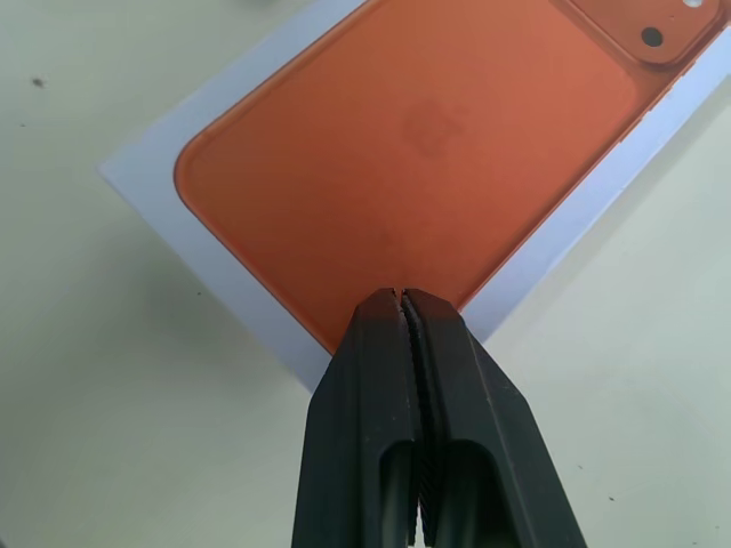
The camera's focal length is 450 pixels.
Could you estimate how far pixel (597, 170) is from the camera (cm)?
I'd estimate 11.6 cm.
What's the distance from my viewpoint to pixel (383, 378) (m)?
That's 0.066 m.
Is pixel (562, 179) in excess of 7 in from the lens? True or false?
False
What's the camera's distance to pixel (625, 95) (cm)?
Approximately 12.3 cm.
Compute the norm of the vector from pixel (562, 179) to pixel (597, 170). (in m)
0.011 m
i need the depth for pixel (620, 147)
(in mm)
119 mm from the camera.
